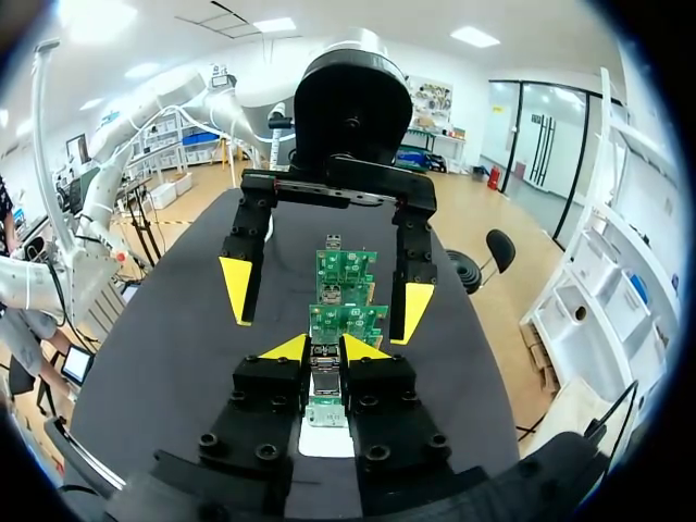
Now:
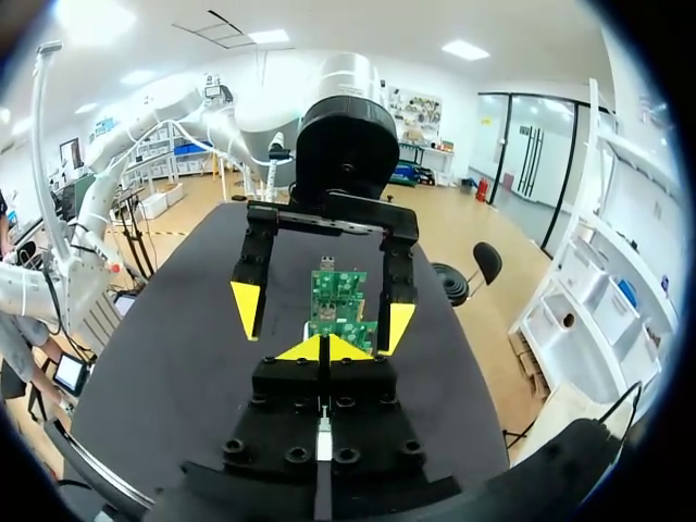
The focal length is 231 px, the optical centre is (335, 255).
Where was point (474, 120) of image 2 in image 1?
[485, 107]
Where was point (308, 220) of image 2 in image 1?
[310, 188]
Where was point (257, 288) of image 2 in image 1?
[248, 264]
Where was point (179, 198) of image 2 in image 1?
[189, 187]
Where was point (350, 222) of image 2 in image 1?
[358, 190]
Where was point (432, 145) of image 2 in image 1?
[443, 132]
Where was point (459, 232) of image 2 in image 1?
[471, 219]
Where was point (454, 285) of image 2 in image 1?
[466, 273]
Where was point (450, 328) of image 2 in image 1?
[466, 316]
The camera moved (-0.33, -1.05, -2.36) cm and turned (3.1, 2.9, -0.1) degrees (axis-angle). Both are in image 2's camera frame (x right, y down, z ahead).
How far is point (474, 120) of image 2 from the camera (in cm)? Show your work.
Match in image 1: (485, 107)
Lens distortion: too large to triangulate
Estimated depth ≈ 350.2 cm
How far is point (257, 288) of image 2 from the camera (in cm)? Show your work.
Match in image 1: (248, 264)
Lens distortion: small
Corrected for the turn = (248, 264) rotated by (-3.1, -2.9, 0.1) degrees = (234, 277)
Shift in x = 234 - 257 = -23 px
Pixels from centre = 234 - 335 = -101 px
Depth = (focal length × move right - pixels from centre × move ahead) / shift = (231 × (-0.33) - (-101) × (-2.36)) / (-23) = (-76.23 - 238.36) / (-23) = -314.59 / (-23) = 13.7 cm
